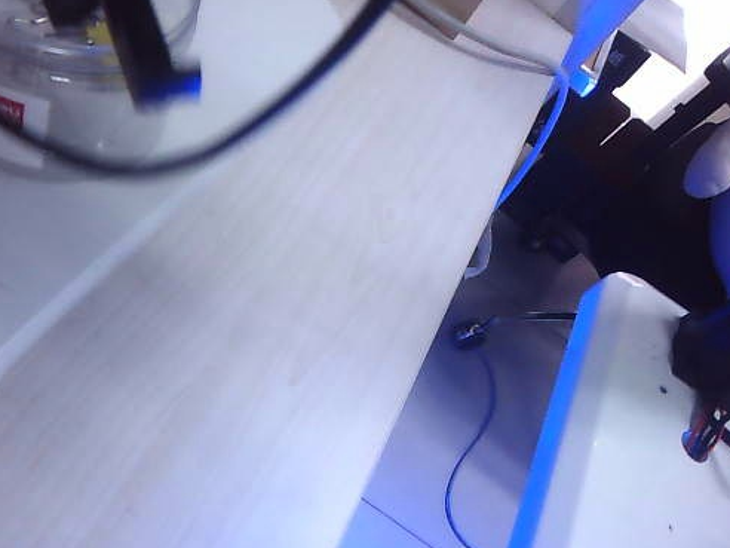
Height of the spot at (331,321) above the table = 0.0 centimetres
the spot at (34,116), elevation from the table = 9.6 centimetres
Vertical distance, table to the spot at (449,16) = 1.8 centimetres
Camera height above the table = 28.6 centimetres
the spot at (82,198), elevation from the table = 6.2 centimetres
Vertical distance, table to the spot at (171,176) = 6.2 centimetres
